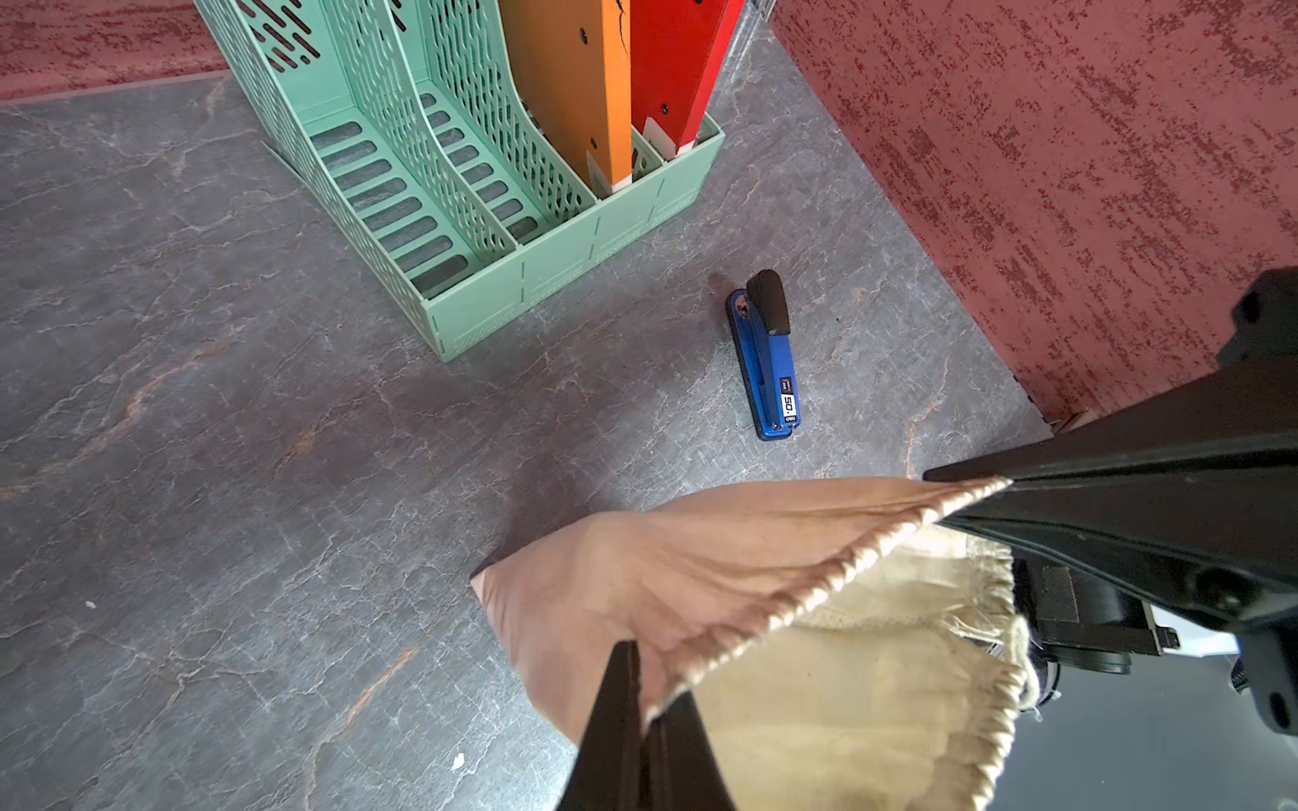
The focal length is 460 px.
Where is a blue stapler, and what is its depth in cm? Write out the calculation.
Position in the image: (754, 305)
Endpoints: (738, 361), (790, 350)
Apparent size = √((790 - 738)² + (361 - 350)²) = 53 px
Real size ≈ 5.5 cm
Depth = focal length · real size / apparent size = 460 · 5.5 / 53 = 47.7 cm
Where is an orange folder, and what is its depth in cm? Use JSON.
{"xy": [565, 38], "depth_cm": 30.1}
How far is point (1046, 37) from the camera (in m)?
0.49
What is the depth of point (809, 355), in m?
0.50
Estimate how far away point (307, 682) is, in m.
0.31
